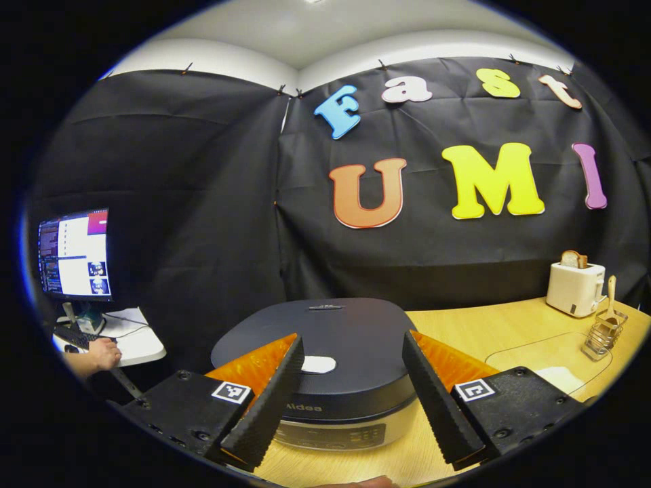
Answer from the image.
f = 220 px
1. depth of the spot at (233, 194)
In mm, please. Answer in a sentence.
The camera's distance to the spot at (233, 194) comes out to 838 millimeters.
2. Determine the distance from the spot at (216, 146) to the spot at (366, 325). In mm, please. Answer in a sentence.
A string stretched from the spot at (216, 146) to the spot at (366, 325) would measure 968 millimeters.
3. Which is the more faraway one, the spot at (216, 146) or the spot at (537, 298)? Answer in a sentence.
Measured from the camera, the farther of the spot at (216, 146) and the spot at (537, 298) is the spot at (216, 146).
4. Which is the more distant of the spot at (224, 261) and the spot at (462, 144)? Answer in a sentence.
As for the spot at (224, 261) and the spot at (462, 144), the farther away is the spot at (224, 261).
